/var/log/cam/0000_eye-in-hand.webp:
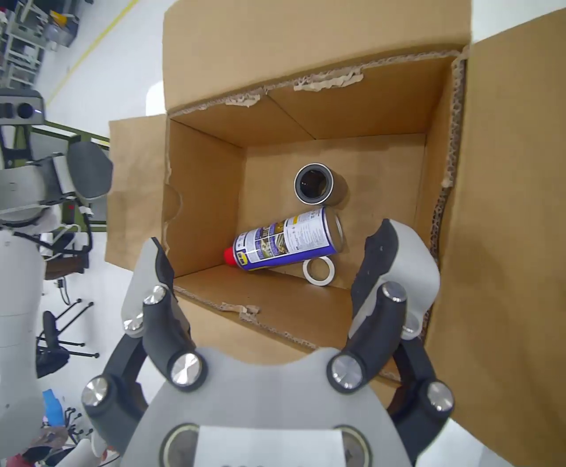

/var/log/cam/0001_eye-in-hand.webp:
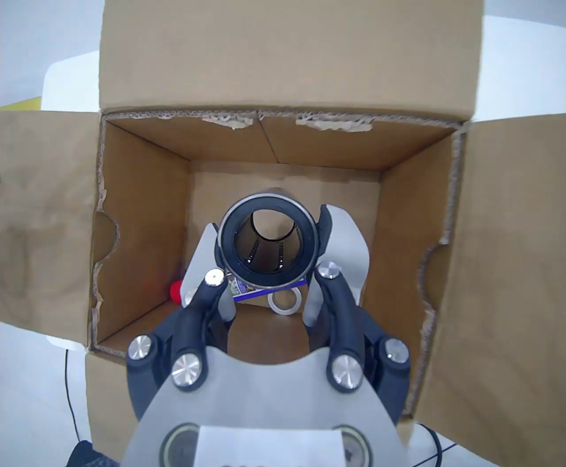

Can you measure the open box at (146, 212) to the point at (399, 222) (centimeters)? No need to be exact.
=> 30 cm.
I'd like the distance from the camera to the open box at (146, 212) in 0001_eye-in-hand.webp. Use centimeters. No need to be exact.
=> 26 cm.
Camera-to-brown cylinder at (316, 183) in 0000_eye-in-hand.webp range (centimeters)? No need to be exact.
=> 28 cm.
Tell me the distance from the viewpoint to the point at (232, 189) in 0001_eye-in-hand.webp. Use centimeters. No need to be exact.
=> 33 cm.
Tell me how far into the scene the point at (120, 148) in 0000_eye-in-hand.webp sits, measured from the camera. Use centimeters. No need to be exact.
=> 31 cm.
